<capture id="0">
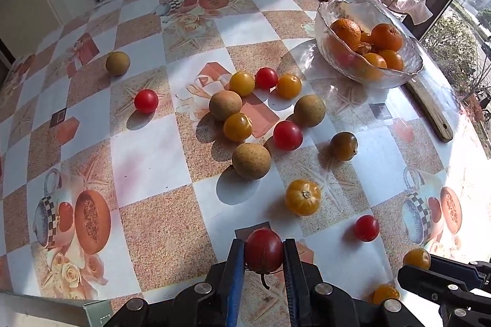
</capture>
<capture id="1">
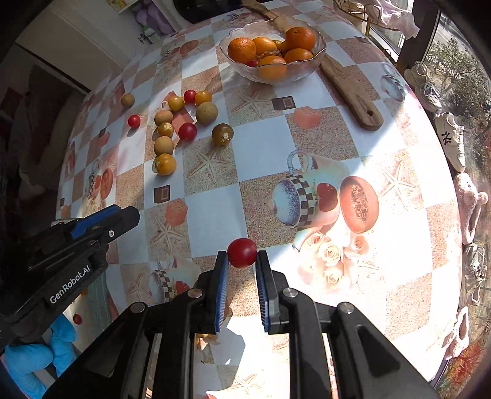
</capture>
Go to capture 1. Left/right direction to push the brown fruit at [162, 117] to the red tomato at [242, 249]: right.
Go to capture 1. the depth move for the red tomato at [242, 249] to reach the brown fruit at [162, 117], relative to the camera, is farther
